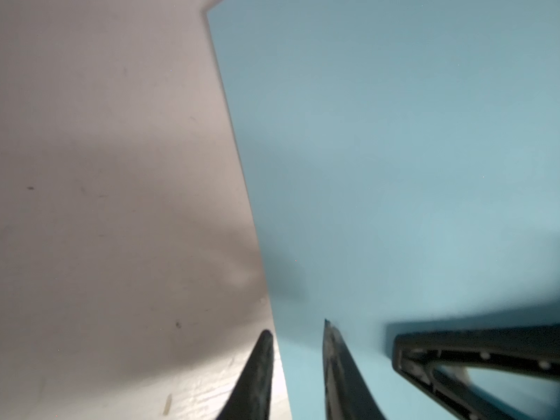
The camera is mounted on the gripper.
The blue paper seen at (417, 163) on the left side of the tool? Nope
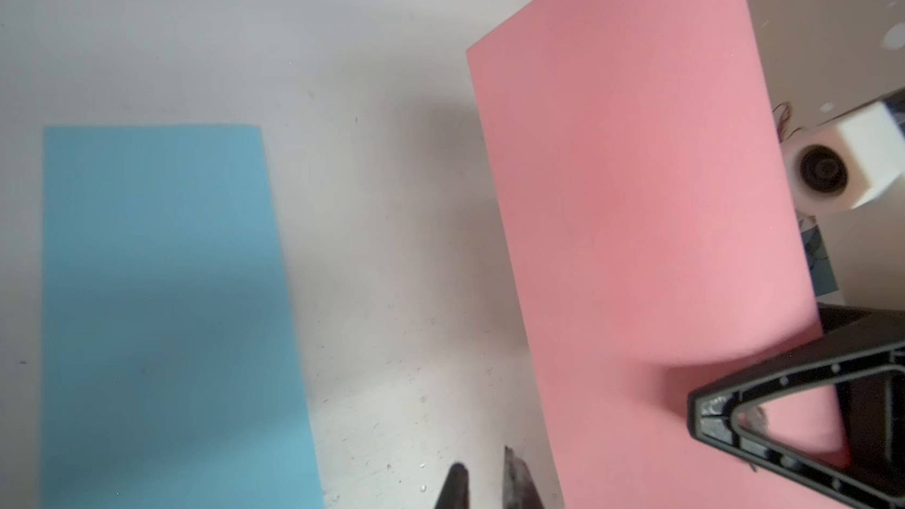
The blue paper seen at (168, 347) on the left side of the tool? Yep
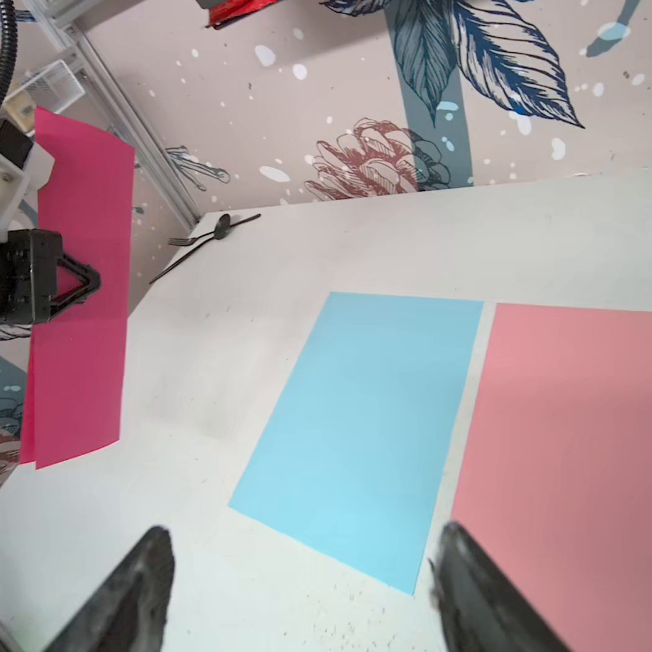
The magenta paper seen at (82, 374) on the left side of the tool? Yep
